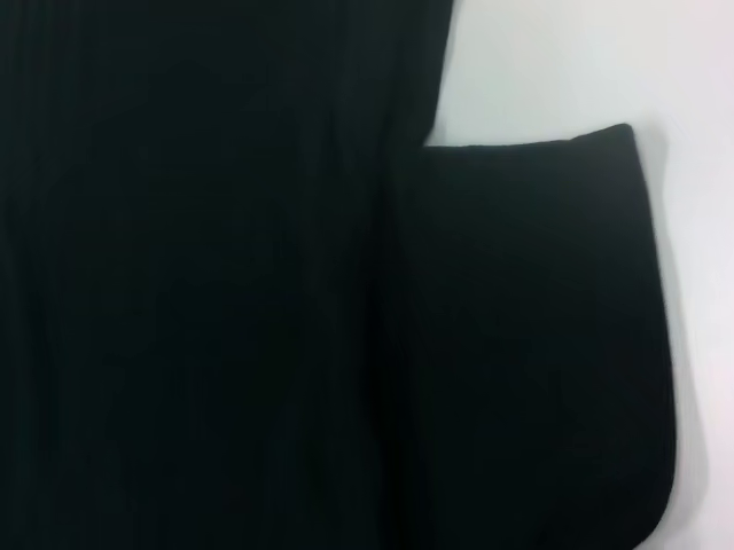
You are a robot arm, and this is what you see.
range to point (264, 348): 262 millimeters
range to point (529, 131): 240 millimeters
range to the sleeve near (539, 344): 218 millimeters
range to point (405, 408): 231 millimeters
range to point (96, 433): 284 millimeters
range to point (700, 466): 189 millimeters
